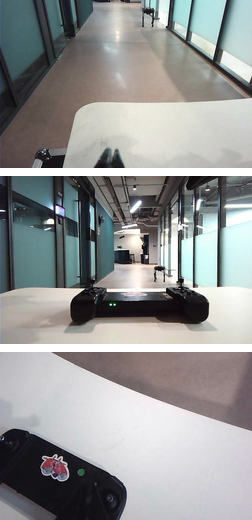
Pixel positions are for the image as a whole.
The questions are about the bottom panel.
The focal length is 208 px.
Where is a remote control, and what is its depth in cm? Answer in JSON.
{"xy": [27, 470], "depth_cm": 30.1}
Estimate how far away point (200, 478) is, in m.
0.322
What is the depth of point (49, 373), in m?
0.438
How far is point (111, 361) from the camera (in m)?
1.505
